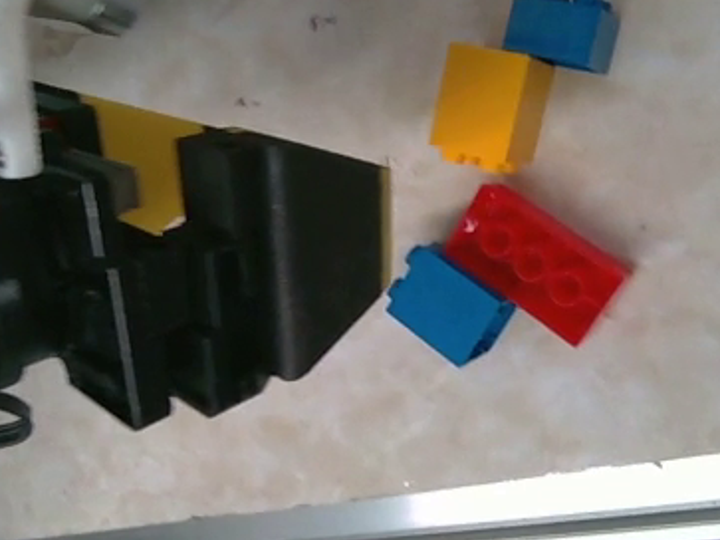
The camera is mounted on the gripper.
Input: Tell me the distance from the camera to the aluminium rail at pixel (542,529).
Output: 32.4 cm
Input: Tell me the distance from the camera to the point at (381,324).
Output: 35.0 cm
Input: Tell me the distance from the camera to the point at (84,90).
Output: 42.9 cm
Input: Tell me the distance from the camera to the point at (308,126).
Output: 35.9 cm
Input: Tell me the distance from the camera to the point at (433,469).
Output: 34.4 cm
Input: Tell me the distance from the camera to the point at (457,423).
Output: 33.6 cm
Input: Compute the depth of the point at (76,328) in camera coordinates.
Output: 18.3 cm
Input: Is the point at (40,219) more than 30 cm from where the picture was taken? Reply YES or NO.
Output: NO
